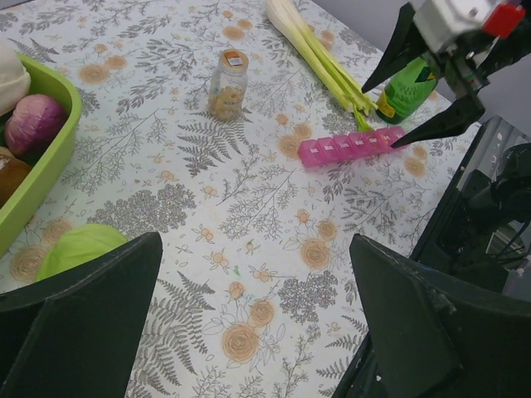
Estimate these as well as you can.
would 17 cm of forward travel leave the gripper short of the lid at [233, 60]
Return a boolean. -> true
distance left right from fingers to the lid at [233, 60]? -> 3.4 cm to the left
